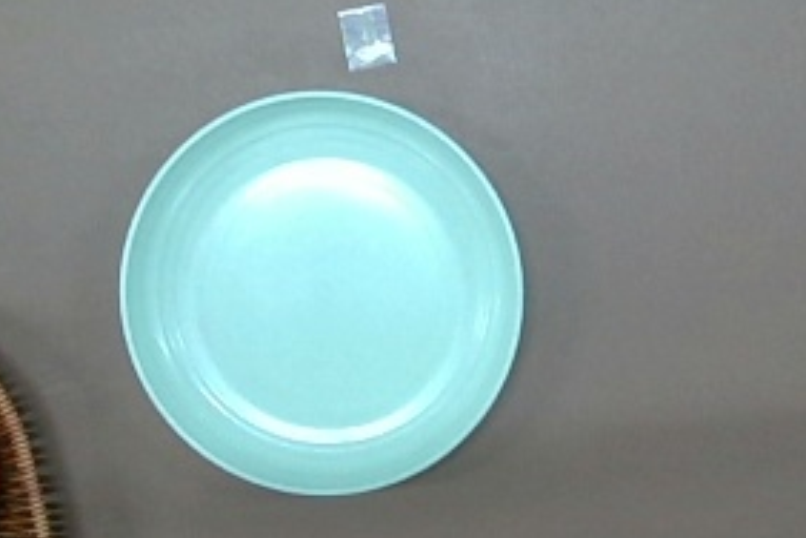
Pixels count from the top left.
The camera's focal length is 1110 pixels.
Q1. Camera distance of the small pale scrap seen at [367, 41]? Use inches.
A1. Roughly 22 inches.

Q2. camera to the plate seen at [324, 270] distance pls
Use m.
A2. Roughly 0.56 metres.

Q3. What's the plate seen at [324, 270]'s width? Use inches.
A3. Roughly 8 inches.

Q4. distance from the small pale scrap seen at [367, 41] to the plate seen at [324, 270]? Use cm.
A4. Roughly 12 centimetres.

